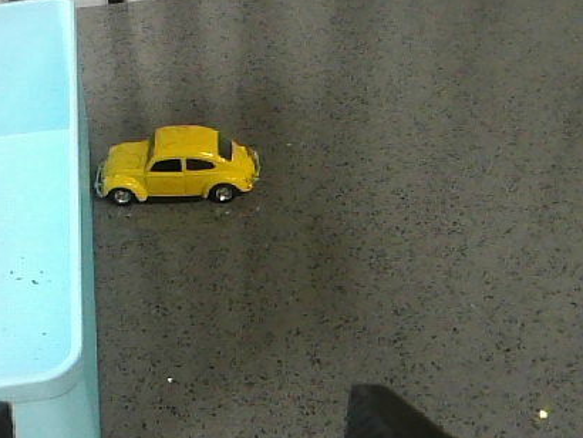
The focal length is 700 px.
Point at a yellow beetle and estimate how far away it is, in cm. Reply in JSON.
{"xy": [184, 159], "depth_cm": 45.5}
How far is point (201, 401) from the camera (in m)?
0.36
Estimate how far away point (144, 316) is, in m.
0.40
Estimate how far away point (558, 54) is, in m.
0.56
